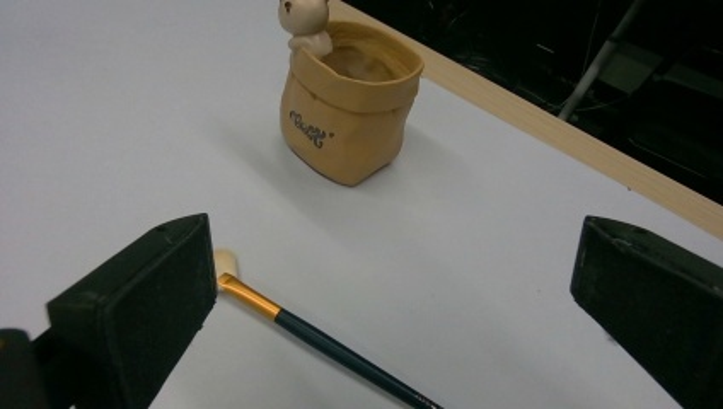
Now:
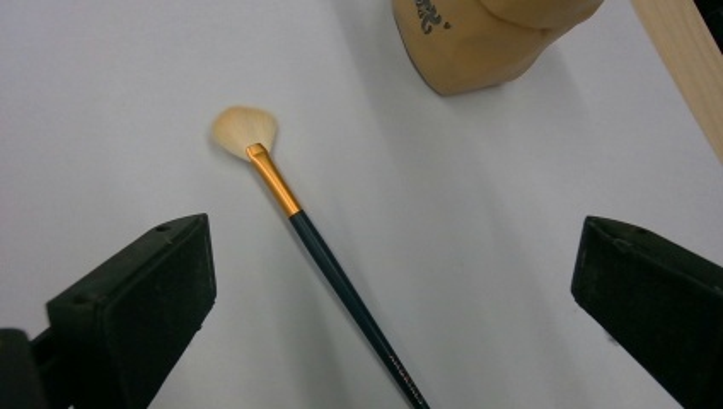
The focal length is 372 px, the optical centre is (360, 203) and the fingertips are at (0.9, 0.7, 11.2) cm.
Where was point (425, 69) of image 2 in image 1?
[331, 172]
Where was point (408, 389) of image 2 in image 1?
out of view
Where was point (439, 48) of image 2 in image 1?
[333, 153]
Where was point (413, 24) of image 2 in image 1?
[308, 146]
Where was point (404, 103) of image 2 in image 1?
[326, 201]
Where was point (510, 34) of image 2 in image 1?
[374, 122]
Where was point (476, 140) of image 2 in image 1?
[393, 206]
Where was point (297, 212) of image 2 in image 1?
[279, 311]
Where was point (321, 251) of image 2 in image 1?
[312, 333]
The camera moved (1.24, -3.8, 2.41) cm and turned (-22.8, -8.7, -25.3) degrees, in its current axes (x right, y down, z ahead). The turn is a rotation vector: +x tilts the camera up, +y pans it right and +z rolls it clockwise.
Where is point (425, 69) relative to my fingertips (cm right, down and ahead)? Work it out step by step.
Match in image 1: (331, 172)
Lens distortion: small
Without the rotation = (331, 172) rotated by (22.8, 8.7, 25.3) degrees = (440, 16)
Disparity in y = 16 − 69 = -53 px
Pixels from centre = 16 − 203 = -187 px
Depth = (focal length × move down − pixels from centre × move ahead) ÷ disparity = (372 × (-3.8) − (-187) × 2.41) ÷ (-53) = (-1413.6 − (-450.67)) ÷ (-53) = -962.93 ÷ (-53) = 18.2 cm
Right of the camera = (x − centre x) × depth ÷ focal length = (425 − 360) × 18.2 ÷ 372 = 3.2 cm
Down from the camera = (y − centre y) × depth ÷ focal length = (69 − 203) × 18.2 ÷ 372 = -6.6 cm
From the fingertips = (right, down, depth) − fingertips = (3.2, -6.6, 18.2) − (0.9, 0.7, 11.2) = (2.3, -7.3, 7.0) cm
Would closing now pinch that exact spot? no
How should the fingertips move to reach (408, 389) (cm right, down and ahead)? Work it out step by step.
Match in image 1: out of view, so can't triangulate
Estimated depth ≈ 15.2 cm
Right of the camera = (x − centre x) × depth ÷ focal length = (408 − 360) × 15.2 ÷ 372 = 2.0 cm
Down from the camera = (y − centre y) × depth ÷ focal length = (389 − 203) × 15.2 ÷ 372 = 7.6 cm
From the fingertips = (right, down, depth) − fingertips = (2.0, 7.6, 15.2) − (0.9, 0.7, 11.2) = (1.1, 6.9, 4.0) cm
Would closing now pinch that exact spot? no
